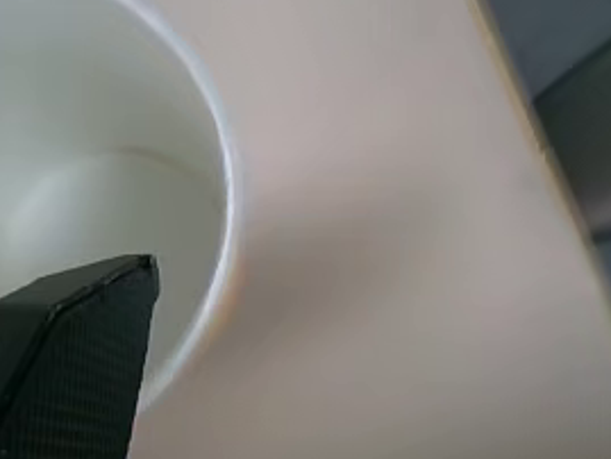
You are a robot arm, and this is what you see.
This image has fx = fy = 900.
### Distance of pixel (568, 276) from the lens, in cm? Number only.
21

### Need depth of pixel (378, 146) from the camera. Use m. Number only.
0.21

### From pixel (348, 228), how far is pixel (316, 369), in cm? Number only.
3

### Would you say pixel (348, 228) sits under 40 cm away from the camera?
yes

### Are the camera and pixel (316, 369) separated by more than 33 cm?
no

